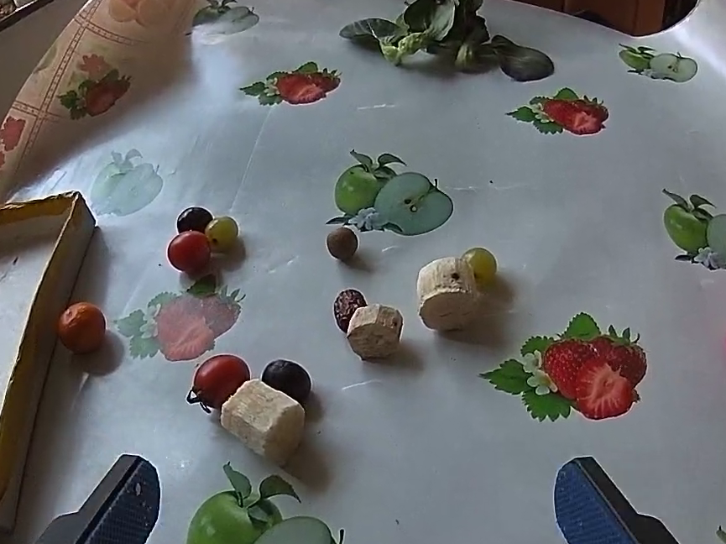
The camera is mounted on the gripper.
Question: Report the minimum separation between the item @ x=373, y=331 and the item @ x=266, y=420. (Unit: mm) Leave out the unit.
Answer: 52

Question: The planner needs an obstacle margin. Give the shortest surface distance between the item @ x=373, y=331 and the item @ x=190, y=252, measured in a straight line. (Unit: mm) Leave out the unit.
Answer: 132

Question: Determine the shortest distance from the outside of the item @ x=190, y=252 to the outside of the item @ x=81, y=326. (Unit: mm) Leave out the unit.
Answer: 63

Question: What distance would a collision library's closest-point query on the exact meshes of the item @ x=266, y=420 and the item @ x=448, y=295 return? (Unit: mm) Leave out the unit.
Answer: 85

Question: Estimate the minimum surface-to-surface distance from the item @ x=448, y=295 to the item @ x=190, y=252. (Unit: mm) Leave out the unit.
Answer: 157

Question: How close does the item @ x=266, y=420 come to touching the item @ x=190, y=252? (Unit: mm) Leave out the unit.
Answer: 129

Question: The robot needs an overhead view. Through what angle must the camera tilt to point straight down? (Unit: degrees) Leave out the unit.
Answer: 46

